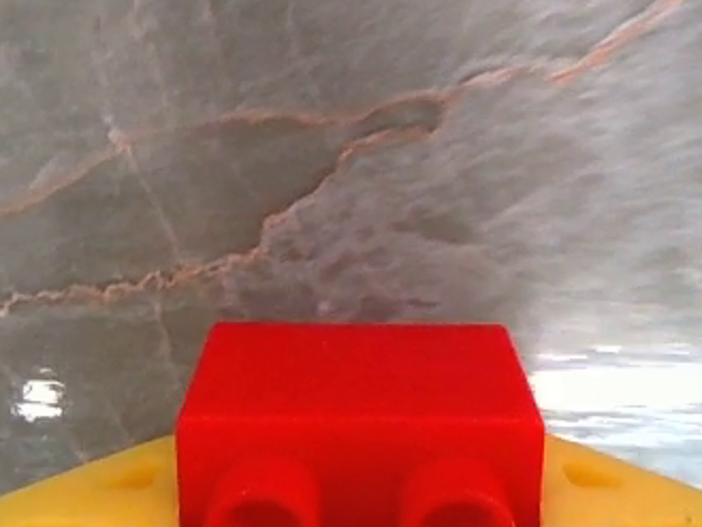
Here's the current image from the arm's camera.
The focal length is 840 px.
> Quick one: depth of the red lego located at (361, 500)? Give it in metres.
0.075 meters
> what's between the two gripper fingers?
a toy building block
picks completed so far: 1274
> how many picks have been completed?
1274 picks have been completed so far.
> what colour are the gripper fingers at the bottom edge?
yellow
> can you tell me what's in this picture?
a red toy brick sits between two yellow gripper fingers, with a shiny grey marble-like surface with pinkish veins behind it.
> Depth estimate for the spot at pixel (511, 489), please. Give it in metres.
0.076 meters
